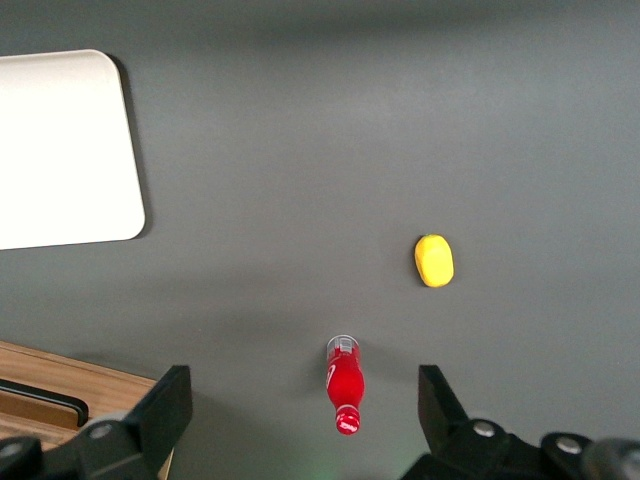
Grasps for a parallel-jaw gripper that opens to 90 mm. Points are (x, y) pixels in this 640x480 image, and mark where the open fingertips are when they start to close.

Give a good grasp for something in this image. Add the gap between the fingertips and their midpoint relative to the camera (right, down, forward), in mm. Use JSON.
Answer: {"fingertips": [[327, 416], [365, 404]], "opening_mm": 50, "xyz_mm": [27, 209, 471]}

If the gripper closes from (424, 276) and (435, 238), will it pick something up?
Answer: No

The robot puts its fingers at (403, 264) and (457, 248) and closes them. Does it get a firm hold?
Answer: Yes

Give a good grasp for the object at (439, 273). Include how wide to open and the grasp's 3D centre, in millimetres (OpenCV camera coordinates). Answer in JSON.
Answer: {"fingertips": [[408, 263], [453, 252]], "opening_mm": 71, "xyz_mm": [163, 27, 592]}

